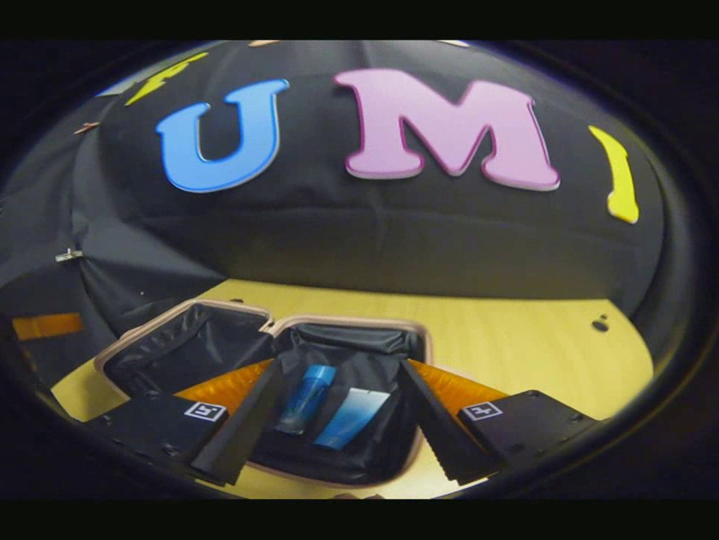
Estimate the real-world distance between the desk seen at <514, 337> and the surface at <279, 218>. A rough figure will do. 53 centimetres
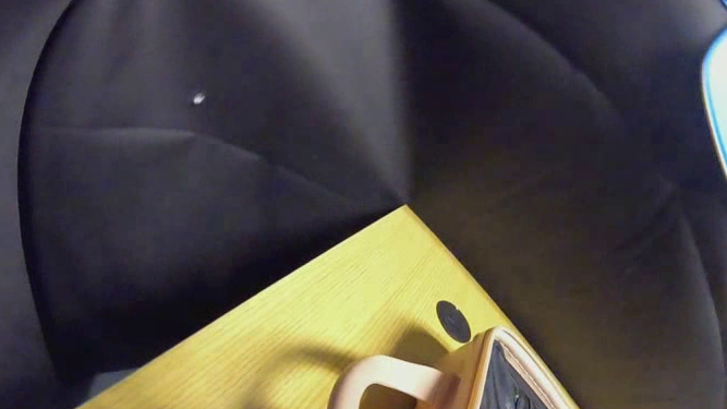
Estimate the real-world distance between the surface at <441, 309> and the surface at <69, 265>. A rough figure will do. 43 centimetres
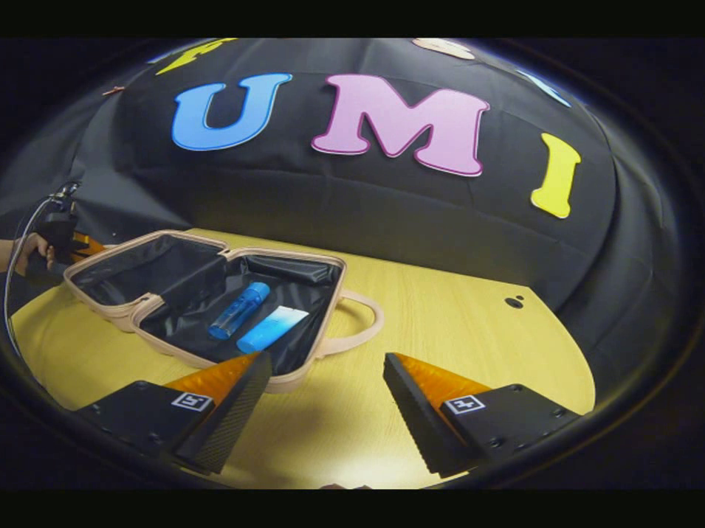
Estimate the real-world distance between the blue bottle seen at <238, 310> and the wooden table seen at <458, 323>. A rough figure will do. 39 centimetres
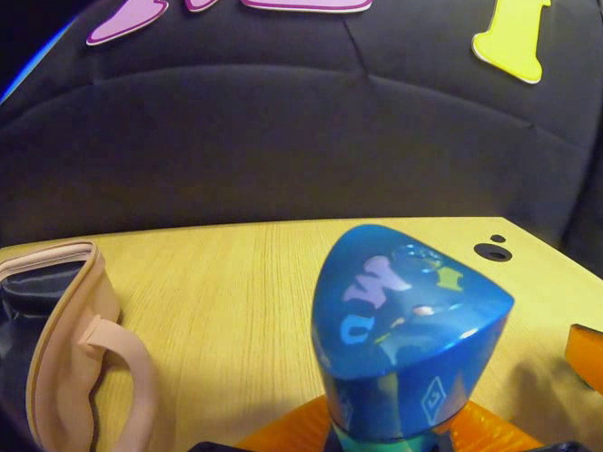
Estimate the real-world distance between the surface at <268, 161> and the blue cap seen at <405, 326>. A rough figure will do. 34 centimetres
